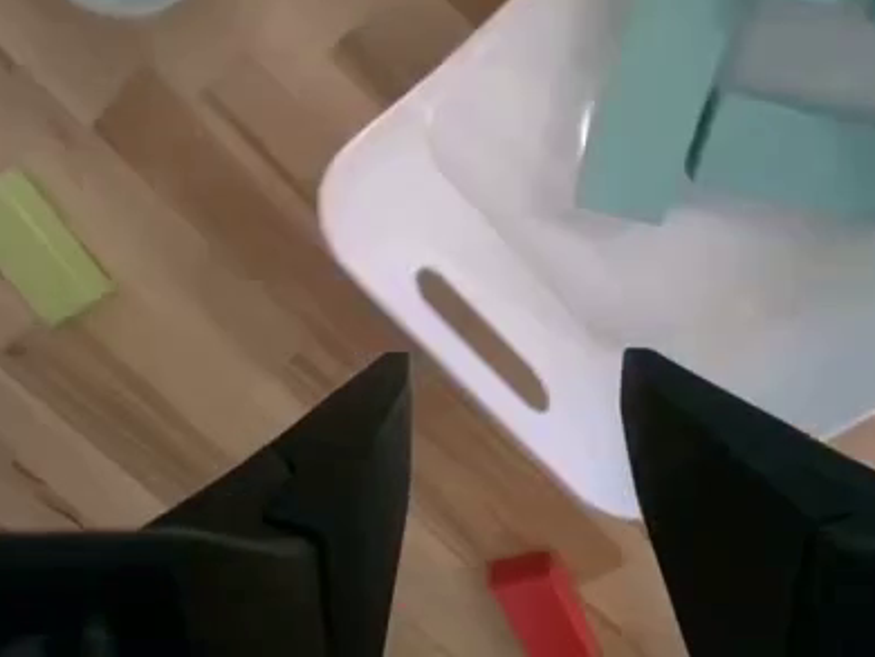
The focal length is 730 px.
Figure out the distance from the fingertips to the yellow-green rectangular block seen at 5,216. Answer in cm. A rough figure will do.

26 centimetres

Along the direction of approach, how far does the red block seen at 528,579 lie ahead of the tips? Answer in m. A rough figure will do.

0.16 metres

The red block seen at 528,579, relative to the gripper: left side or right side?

Right

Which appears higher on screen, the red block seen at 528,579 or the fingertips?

The fingertips

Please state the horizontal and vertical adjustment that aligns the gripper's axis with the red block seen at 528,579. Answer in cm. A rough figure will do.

Right 2 centimetres, down 19 centimetres

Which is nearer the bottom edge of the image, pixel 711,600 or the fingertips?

Pixel 711,600

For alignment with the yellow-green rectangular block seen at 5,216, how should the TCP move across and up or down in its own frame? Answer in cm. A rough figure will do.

Left 19 centimetres, down 3 centimetres

